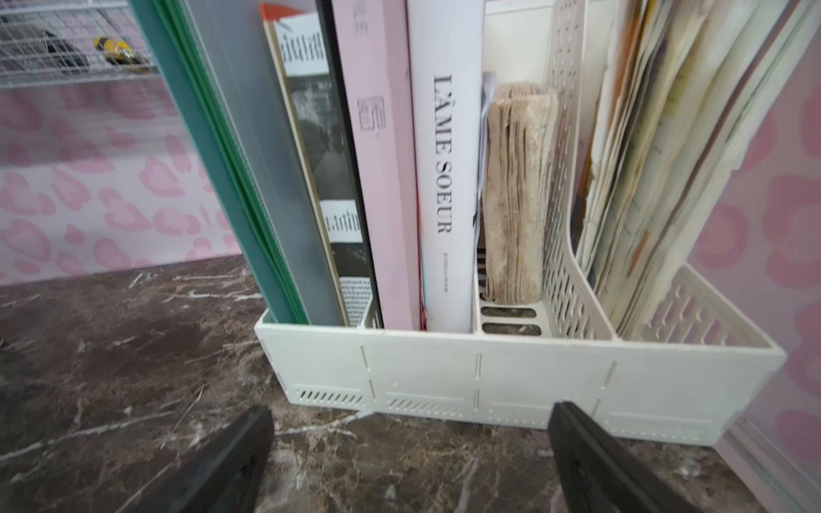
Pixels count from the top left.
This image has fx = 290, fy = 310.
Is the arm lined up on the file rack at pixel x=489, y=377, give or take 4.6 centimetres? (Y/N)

N

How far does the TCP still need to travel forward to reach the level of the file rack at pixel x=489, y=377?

~8.1 centimetres

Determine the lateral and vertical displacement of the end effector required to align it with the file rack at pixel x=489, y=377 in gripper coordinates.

right 5.5 centimetres, down 7.0 centimetres

